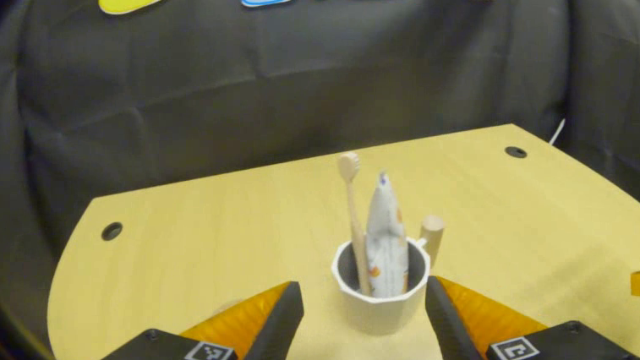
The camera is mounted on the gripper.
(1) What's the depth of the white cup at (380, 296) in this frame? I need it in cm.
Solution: 22.7 cm
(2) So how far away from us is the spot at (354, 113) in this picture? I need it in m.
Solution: 0.631 m
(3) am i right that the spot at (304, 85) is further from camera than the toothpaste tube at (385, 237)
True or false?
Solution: True
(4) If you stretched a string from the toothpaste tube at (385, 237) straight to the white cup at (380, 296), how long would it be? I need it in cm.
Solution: 7.3 cm
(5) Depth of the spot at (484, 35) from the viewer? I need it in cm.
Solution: 53.1 cm
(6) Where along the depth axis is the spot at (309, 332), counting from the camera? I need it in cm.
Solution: 31.2 cm
